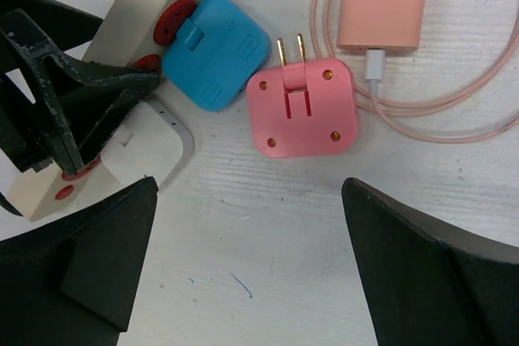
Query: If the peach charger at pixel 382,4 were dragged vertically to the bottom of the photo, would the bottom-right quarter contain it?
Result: yes
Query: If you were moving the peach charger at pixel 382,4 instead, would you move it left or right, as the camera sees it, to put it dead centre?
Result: left
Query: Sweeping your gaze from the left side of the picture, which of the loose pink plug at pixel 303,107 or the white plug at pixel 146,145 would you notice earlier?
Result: the white plug
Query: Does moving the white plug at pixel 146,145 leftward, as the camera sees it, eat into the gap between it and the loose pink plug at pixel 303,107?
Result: no
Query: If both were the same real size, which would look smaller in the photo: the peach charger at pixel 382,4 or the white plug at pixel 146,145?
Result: the white plug
